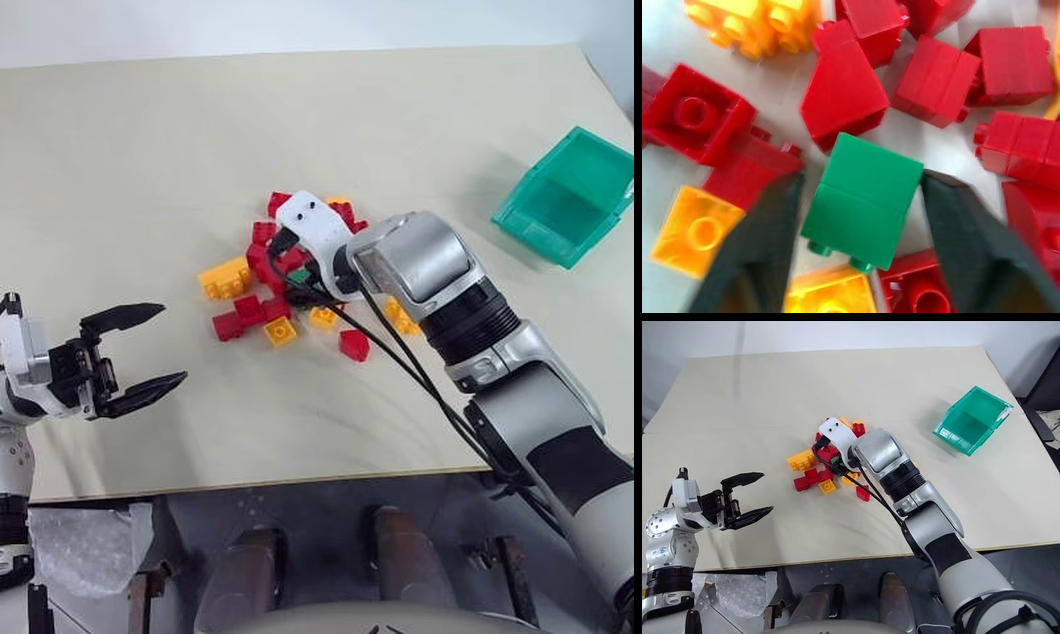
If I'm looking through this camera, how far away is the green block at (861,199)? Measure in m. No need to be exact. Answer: Roughly 0.09 meters from the viewpoint.
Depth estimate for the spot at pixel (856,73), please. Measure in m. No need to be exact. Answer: Depth: 0.10 meters.
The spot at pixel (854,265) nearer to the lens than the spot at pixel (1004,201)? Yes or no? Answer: Yes.
